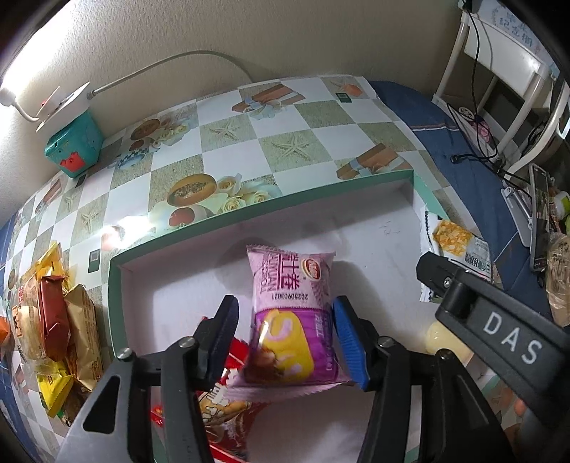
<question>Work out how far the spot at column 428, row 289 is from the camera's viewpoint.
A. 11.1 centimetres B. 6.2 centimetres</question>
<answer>A. 11.1 centimetres</answer>
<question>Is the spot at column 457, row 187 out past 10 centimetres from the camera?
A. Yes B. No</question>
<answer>A. Yes</answer>
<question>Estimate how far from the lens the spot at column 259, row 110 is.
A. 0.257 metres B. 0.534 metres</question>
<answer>A. 0.257 metres</answer>
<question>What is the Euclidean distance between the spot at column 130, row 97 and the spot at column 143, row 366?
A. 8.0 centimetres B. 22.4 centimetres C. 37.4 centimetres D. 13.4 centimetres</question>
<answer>C. 37.4 centimetres</answer>
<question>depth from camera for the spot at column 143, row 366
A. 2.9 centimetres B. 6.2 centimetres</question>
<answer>B. 6.2 centimetres</answer>
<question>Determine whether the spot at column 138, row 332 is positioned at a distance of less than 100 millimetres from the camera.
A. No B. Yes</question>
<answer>A. No</answer>
